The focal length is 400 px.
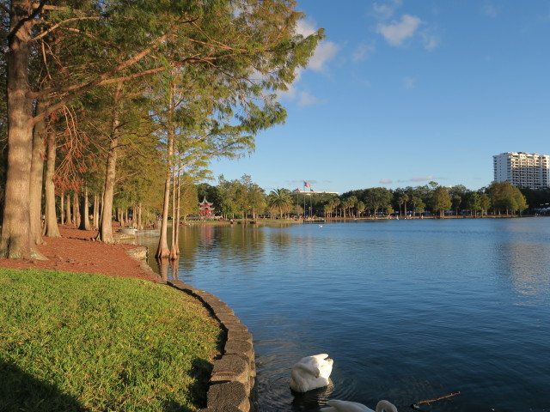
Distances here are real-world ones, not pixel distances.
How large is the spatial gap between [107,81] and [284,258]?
19392mm

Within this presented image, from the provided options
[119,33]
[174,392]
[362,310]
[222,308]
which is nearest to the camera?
[174,392]

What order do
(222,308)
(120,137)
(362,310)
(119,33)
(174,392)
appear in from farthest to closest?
1. (120,137)
2. (362,310)
3. (119,33)
4. (222,308)
5. (174,392)

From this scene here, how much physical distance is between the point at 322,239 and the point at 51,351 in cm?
4732

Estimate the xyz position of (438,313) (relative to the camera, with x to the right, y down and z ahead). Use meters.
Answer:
(5.19, 3.42, 12.59)

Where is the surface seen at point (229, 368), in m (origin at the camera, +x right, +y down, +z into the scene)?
(-0.64, 2.26, 5.51)

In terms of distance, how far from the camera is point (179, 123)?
15.5 metres

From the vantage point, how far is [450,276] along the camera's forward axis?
20.1 m

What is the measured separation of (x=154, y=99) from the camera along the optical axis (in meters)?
19.0

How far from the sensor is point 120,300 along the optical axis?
8.17 meters

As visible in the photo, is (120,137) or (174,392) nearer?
(174,392)

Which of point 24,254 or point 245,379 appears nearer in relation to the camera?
point 245,379

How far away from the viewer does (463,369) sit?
8039mm

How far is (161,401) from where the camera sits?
15.0 feet

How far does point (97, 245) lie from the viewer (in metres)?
21.9

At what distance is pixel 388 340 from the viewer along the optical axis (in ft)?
32.6

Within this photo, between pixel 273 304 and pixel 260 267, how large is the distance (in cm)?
982

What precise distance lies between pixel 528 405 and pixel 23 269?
11.5 metres

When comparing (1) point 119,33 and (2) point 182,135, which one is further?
(2) point 182,135

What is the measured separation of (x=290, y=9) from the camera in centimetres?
1164

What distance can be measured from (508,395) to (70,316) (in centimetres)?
763

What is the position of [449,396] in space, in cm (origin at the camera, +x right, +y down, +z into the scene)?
(302, 330, 686)

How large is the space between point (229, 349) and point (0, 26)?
53.4 ft
